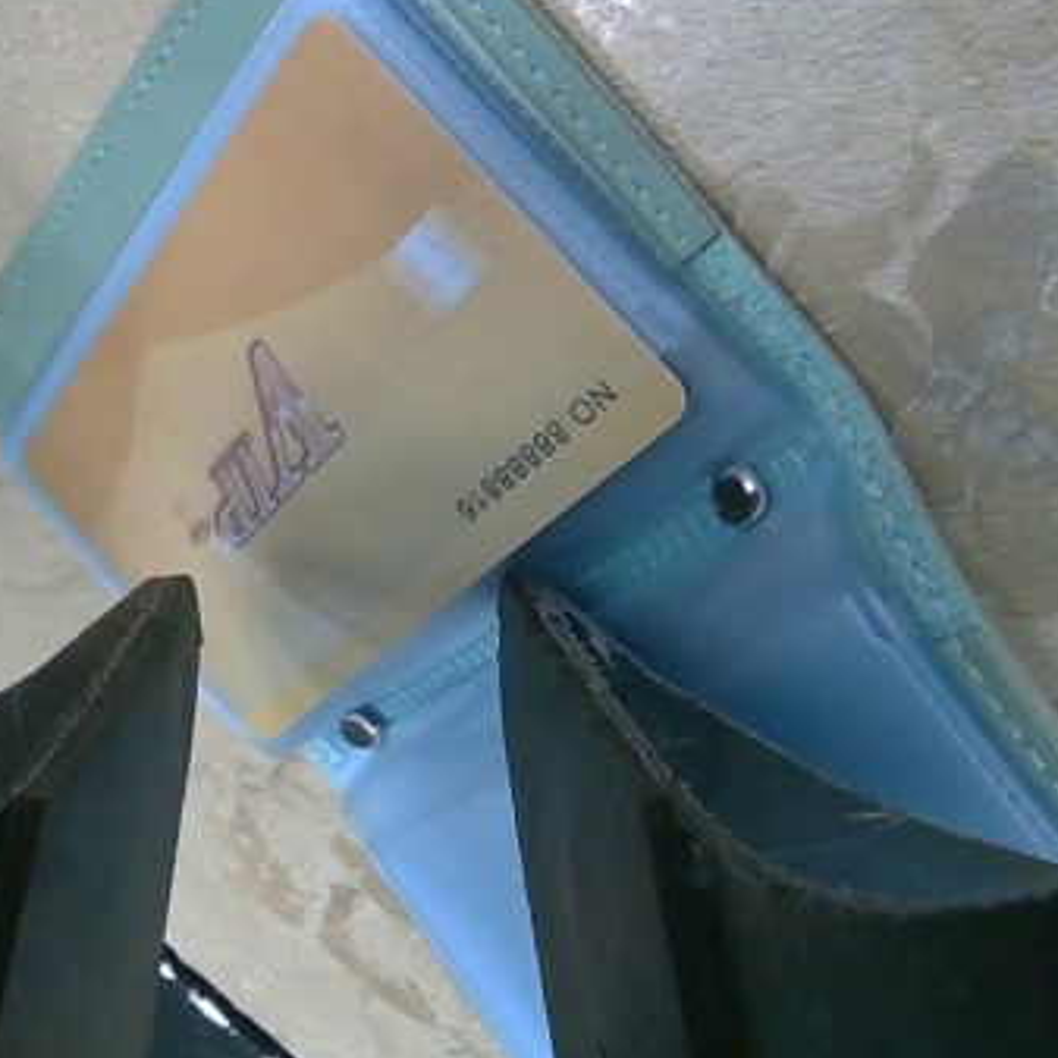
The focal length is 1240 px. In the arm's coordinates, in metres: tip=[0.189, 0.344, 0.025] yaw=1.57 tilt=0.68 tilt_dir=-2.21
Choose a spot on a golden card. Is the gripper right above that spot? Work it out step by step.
Golden card: pixel (353, 387)
Going straight down, the gripper lands at: (357, 591)
Offset right in the image: about -0.001 m
Offset up in the image: about 0.027 m
Image right, in the arm's axes = (cos(yaw), sin(yaw)) = (cos(1.57), sin(1.57)) = (0.001, 1.000)
Image up, in the arm's axes = (-sin(yaw), cos(yaw)) = (-1.000, 0.001)
Move = offset right * image right + offset up * image up = -0.001 * (0.001, 1.000) + 0.027 * (-1.000, 0.001) = (-0.027, -0.001) m
New position = tip + move = (0.189, 0.344) + (-0.027, -0.001) = (0.162, 0.343) m
Distance to move = sqrt((-0.027)^2 + (-0.001)^2) = 0.027 m
Lined up (within 0.02 m)? 0.027 >= 0.02, so no
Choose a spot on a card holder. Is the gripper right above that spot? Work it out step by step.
Card holder: pixel (758, 554)
Going straight down, the gripper lands at: (357, 591)
Offset right in the image: about 0.045 m
Offset up in the image: about 0.019 m
Image right, in the arm's axes = (cos(yaw), sin(yaw)) = (cos(1.57), sin(1.57)) = (0.001, 1.000)
Image up, in the arm's axes = (-sin(yaw), cos(yaw)) = (-1.000, 0.001)
Move = offset right * image right + offset up * image up = 0.045 * (0.001, 1.000) + 0.019 * (-1.000, 0.001) = (-0.019, 0.045) m
New position = tip + move = (0.189, 0.344) + (-0.019, 0.045) = (0.170, 0.389) m
Distance to move = sqrt((-0.019)^2 + 0.045^2) = 0.049 m
Lined up (within 0.02 m)? 0.049 >= 0.02, so no
